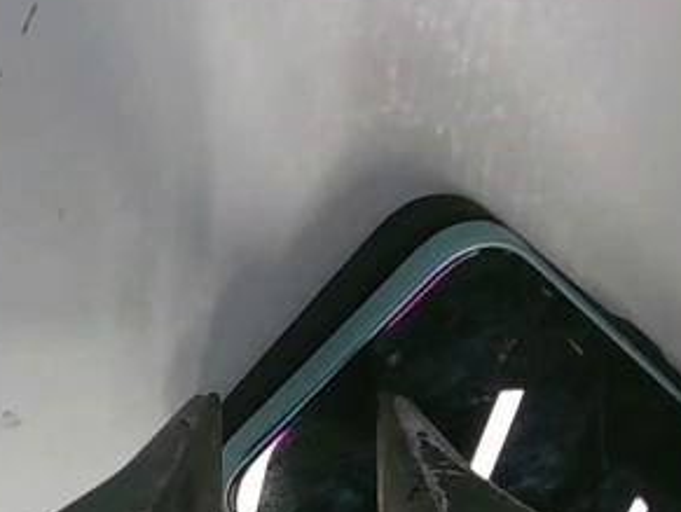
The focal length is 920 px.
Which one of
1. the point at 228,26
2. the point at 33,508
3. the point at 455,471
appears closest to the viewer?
the point at 455,471

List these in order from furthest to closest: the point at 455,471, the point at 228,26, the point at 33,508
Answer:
the point at 33,508 > the point at 228,26 > the point at 455,471

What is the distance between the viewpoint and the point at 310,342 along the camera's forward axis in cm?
16.5

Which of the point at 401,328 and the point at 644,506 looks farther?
the point at 644,506

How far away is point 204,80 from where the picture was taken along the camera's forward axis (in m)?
0.149

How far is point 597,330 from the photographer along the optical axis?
0.553 ft

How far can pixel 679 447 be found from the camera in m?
0.186

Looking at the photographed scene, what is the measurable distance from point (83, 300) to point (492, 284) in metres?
0.072

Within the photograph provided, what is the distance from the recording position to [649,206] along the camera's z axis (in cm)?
17.9

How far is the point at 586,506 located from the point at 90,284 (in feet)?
0.355

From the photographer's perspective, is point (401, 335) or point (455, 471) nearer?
point (455, 471)

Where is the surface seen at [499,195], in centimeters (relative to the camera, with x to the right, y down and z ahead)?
(2.9, -1.1, 17.0)

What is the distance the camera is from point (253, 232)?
162mm

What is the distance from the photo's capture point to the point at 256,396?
167mm

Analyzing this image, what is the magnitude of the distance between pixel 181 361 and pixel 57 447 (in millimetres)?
29

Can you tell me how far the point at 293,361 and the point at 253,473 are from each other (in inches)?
0.85

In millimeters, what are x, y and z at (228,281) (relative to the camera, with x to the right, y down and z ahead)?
(-21, 4, 164)

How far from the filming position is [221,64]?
14.9 cm

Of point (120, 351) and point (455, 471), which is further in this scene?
point (120, 351)

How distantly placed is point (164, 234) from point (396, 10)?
5.4 centimetres

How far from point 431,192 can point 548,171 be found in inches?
0.89

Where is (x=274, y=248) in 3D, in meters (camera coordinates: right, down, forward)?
(-0.012, -0.001, 0.164)

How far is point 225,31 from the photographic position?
14.7 centimetres
